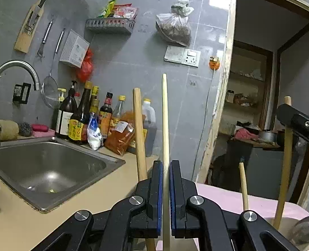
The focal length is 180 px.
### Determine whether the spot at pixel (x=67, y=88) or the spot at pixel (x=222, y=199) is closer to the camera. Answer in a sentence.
Comparing the spot at pixel (x=67, y=88) and the spot at pixel (x=222, y=199), the smaller distance from the camera belongs to the spot at pixel (x=222, y=199).

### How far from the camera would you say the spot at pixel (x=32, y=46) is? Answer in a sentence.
Along the camera's viewing axis, the spot at pixel (x=32, y=46) is 20.2in out.

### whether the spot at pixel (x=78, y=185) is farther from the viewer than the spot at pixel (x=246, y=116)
No

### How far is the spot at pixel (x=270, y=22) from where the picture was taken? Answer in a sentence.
The camera sees the spot at pixel (x=270, y=22) at a depth of 54.2in.

